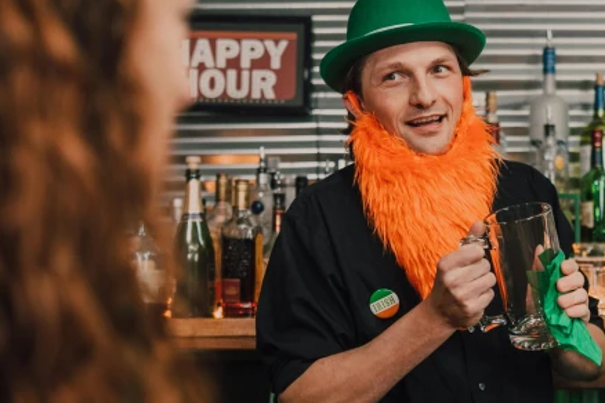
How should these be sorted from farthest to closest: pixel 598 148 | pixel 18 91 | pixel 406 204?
pixel 598 148
pixel 406 204
pixel 18 91

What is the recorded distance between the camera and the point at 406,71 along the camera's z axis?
203 centimetres

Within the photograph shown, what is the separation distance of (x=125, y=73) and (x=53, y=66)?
0.05m

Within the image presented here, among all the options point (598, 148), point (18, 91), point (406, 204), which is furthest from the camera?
point (598, 148)

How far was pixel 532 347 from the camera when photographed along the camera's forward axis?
1458 millimetres

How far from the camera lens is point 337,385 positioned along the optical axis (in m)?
1.73

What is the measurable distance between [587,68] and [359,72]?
4.50 ft

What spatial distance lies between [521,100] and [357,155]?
1308mm

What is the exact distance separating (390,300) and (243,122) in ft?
4.66

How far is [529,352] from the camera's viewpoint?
194 cm

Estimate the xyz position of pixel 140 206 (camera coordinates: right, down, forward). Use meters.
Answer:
(-0.10, 0.00, 0.56)

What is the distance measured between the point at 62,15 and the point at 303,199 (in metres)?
1.56

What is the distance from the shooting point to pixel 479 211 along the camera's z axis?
6.74 feet

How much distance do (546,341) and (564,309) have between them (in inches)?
2.2

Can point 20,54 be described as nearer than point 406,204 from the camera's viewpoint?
Yes

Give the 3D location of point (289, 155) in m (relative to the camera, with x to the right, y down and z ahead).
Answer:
(-0.05, -0.16, 3.22)

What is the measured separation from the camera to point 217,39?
3180mm

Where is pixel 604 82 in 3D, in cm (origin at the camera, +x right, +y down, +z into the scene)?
(99, -39, 310)

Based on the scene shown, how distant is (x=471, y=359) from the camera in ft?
6.29

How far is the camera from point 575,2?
3221 mm

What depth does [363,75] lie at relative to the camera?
2100 millimetres

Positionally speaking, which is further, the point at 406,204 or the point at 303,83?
the point at 303,83

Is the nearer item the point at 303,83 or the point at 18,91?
the point at 18,91
